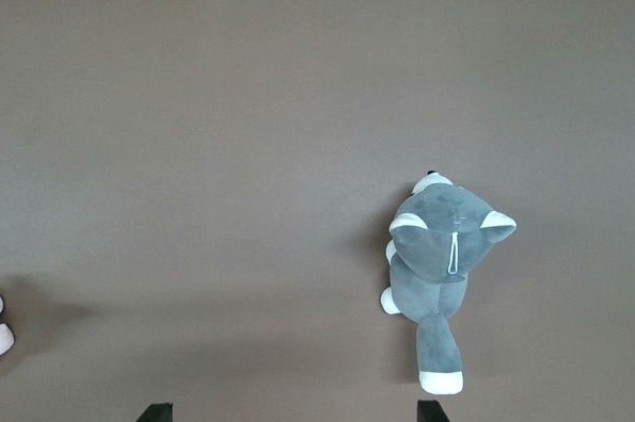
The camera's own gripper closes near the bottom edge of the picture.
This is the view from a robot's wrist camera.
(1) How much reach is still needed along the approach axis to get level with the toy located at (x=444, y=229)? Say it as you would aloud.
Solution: Two hundred ninety-six millimetres
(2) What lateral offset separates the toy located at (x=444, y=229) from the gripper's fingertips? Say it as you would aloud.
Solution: Right one hundred forty-seven millimetres
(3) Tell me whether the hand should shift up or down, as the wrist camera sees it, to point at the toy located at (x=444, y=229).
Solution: Up
